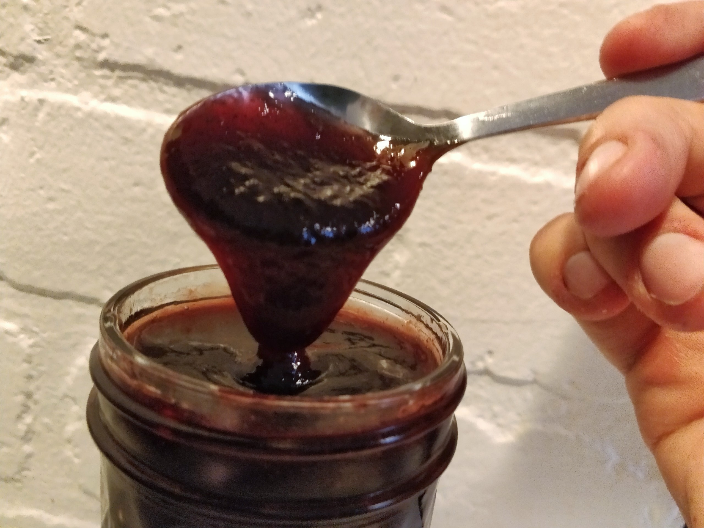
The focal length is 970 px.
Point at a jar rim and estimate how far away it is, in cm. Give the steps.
Position in the image: (245, 396)
Opposite edges: (102, 348), (462, 362)
Span in pixels = √((462 - 102)² + (362 - 348)²) = 360 px
Physical span ≈ 6.6 cm
Depth = focal length · physical span / span in pixels = 970 · 6.6 / 360 = 17.8 cm
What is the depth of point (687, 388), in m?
0.237
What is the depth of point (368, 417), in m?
0.171
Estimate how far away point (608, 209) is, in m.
0.183
